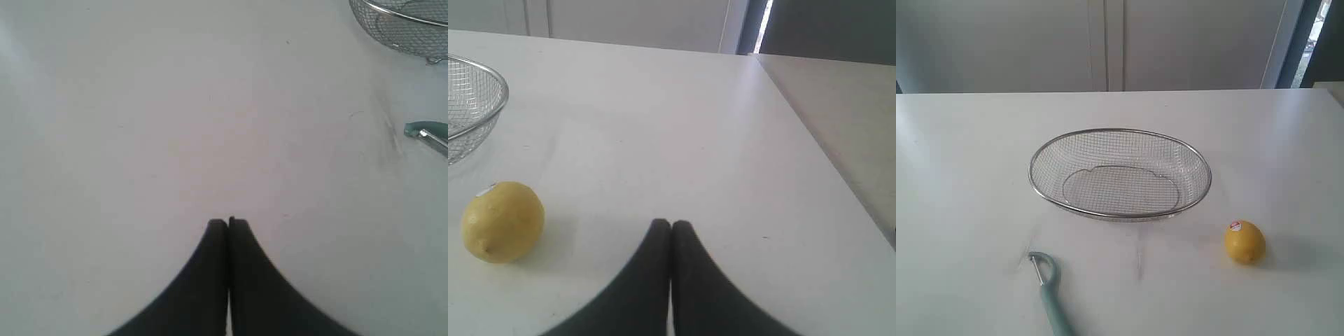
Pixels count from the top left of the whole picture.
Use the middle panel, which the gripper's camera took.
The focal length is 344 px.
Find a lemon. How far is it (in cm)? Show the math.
Pixel: (502, 221)
Opposite edges: (483, 192), (523, 256)
Apparent size = sqrt((523 - 483)**2 + (256 - 192)**2) = 75 px
Physical size ~ 5.8 cm
Depth = focal length * physical size / apparent size = 344 * 5.8 / 75 = 26.6 cm
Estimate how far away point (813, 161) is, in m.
0.427
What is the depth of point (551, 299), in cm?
25.5
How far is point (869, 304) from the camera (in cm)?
27.4
